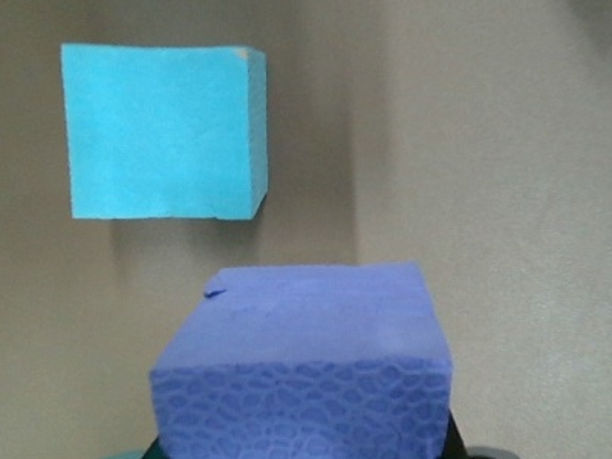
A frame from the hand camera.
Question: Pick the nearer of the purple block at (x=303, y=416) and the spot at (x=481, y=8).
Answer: The purple block at (x=303, y=416)

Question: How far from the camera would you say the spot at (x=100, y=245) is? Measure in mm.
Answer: 283 mm

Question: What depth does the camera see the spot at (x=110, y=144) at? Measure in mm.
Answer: 207 mm

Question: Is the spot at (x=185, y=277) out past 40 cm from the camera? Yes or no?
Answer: No

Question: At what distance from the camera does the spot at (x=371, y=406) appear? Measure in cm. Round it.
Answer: 12 cm

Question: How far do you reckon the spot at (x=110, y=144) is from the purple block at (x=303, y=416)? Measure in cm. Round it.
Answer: 13 cm

